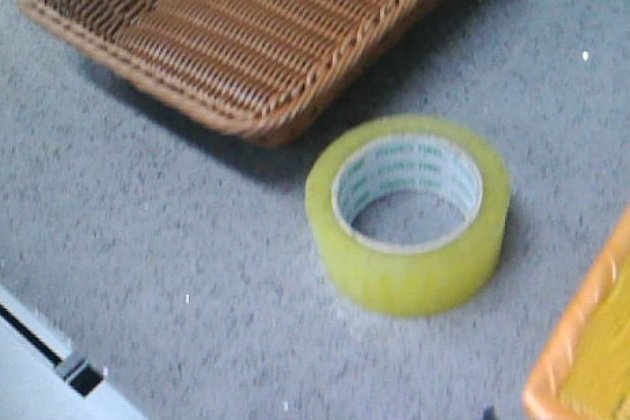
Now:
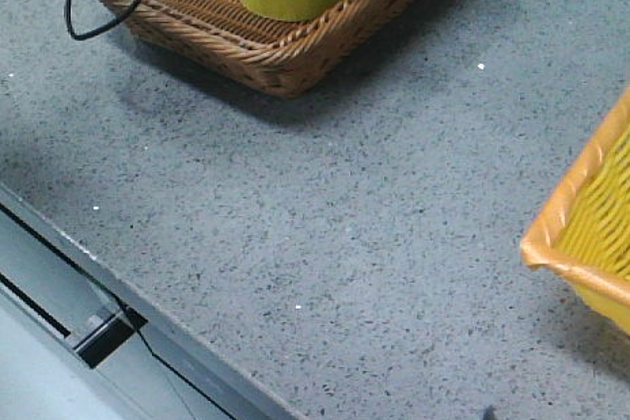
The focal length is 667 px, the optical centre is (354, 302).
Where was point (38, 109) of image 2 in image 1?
[8, 157]
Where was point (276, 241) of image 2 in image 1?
[262, 326]
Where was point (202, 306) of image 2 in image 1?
[184, 404]
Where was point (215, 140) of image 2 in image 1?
[197, 200]
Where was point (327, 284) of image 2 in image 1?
[317, 379]
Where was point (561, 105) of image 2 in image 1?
[572, 159]
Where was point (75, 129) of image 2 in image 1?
[46, 186]
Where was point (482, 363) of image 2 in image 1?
out of view
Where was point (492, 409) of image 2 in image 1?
out of view
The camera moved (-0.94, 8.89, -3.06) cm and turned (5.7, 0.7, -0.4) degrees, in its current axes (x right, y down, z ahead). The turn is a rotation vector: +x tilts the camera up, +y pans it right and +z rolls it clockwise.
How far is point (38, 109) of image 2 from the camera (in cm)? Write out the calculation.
In image 1: (8, 157)
Lens distortion: small
With the camera's turn undone = (8, 157) rotated by (-5.7, -0.7, 0.4) degrees = (4, 222)
Shift in y = 222 - 109 = 113 px
Pixels from centre = 222 - 302 = -80 px
Depth = (focal length * move down - pixels from centre * move ahead) / shift = (667 * 8.89 - (-80) * (-3.06)) / 113 = (5929.63 - 244.8) / 113 = 5684.83 / 113 = 50.3 cm
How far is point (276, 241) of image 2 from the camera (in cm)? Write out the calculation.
In image 1: (262, 326)
Lens distortion: small
With the camera's turn undone = (262, 326) rotated by (-5.7, -0.7, 0.4) degrees = (252, 392)
Shift in y = 392 - 241 = 151 px
Pixels from centre = 392 - 302 = 90 px
Depth = (focal length * move down - pixels from centre * move ahead) / shift = (667 * 8.89 - 90 * (-3.06)) / 151 = (5929.63 - (-275.4)) / 151 = 6205.03 / 151 = 41.1 cm
